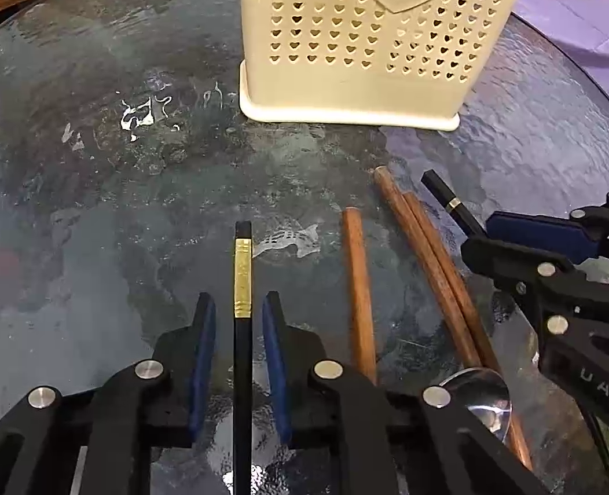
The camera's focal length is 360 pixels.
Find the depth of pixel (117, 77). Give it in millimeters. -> About 189 millimeters.
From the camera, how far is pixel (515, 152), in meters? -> It's roughly 0.201 meters from the lens.
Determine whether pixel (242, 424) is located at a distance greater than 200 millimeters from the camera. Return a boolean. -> False
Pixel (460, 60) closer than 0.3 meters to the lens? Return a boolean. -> True
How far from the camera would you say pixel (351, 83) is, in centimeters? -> Somewhere near 16.5 centimeters.
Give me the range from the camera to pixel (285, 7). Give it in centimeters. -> Maybe 12.2 centimeters.
